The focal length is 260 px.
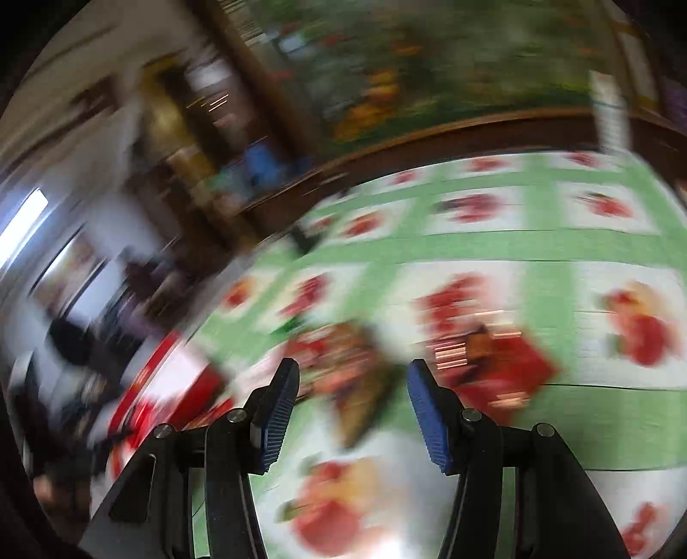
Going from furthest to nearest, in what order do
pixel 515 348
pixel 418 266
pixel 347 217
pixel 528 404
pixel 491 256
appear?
pixel 347 217, pixel 418 266, pixel 491 256, pixel 515 348, pixel 528 404

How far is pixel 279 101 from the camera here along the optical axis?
1201 mm

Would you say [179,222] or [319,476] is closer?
[319,476]

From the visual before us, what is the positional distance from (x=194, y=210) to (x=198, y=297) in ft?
4.397

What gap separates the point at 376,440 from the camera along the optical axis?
0.177m

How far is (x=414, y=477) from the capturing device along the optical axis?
0.143 meters

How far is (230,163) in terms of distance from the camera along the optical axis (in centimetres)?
164.9

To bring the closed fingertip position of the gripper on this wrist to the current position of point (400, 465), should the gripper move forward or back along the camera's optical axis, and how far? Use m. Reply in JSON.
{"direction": "forward", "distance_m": 0.025}

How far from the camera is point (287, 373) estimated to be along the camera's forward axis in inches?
4.07

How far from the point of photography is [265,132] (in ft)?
4.612

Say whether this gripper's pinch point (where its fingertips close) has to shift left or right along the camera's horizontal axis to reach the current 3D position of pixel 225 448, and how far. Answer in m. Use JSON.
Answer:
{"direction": "left", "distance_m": 0.036}

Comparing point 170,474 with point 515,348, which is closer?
point 170,474

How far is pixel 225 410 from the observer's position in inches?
10.81

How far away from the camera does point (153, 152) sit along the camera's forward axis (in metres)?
2.629

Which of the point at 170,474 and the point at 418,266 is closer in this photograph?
the point at 170,474

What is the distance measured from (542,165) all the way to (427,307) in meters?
0.377

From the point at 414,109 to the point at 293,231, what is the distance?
1.055 meters

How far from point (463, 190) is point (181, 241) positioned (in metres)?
4.228

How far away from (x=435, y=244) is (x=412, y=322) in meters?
0.129

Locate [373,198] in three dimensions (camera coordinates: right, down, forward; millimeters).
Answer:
(51, -216, 555)

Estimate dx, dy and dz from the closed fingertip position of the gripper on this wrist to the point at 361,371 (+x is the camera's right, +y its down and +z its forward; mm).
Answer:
(7, 15, 49)

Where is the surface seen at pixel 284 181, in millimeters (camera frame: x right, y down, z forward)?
(-431, -746, 1565)

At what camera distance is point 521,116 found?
0.728 m

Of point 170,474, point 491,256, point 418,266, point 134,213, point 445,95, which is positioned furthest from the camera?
point 134,213

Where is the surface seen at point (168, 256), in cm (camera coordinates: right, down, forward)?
(-340.6, -74.2, 408.0)

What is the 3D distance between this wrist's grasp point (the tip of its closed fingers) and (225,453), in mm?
81

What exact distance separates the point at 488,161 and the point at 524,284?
0.370m
